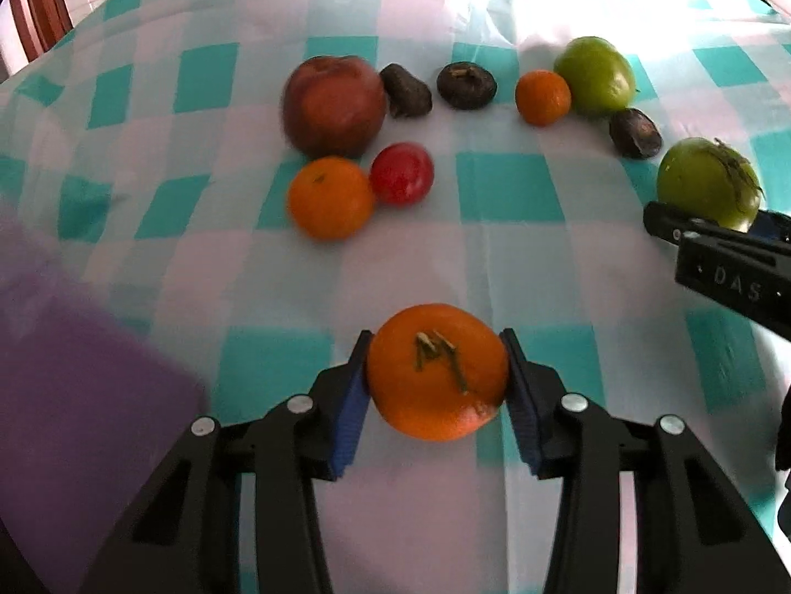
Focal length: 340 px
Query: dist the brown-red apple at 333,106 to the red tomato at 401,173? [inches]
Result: 2.1
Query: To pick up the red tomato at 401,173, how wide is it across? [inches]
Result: 1.3
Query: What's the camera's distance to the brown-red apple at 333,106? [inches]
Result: 6.2
